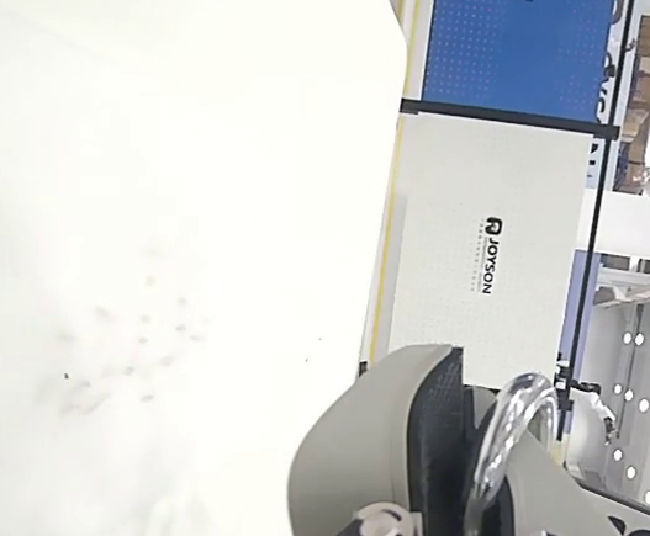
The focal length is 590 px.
Q: Less than 7 m between the lens and the surface at (449, 212)? Yes or no?
A: Yes.
Q: Is the surface at (218, 292) in front of the surface at (15, 320), as seen from the camera? Yes or no?
A: No.
Q: What distance separates the surface at (501, 11) from the camera?
A: Approximately 3.06 m.
Q: Please determine whether the surface at (645, 351) is closer to the camera than the surface at (487, 26). Yes or no?
A: No.
